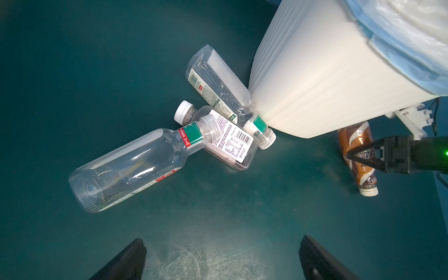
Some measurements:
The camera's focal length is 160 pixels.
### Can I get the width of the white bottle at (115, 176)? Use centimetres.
6.0 centimetres

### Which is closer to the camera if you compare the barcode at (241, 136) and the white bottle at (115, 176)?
the white bottle

